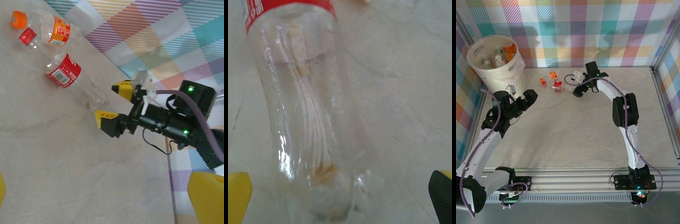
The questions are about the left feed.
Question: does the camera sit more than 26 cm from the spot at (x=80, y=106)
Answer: yes

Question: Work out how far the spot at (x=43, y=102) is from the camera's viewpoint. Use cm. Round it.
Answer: 36 cm

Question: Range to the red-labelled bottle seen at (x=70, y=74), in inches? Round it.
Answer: 14 in

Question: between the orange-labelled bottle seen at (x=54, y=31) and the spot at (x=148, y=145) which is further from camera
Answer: the spot at (x=148, y=145)

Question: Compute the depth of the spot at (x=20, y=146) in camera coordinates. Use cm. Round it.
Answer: 29 cm

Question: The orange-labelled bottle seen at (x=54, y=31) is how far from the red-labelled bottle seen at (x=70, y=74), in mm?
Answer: 98 mm

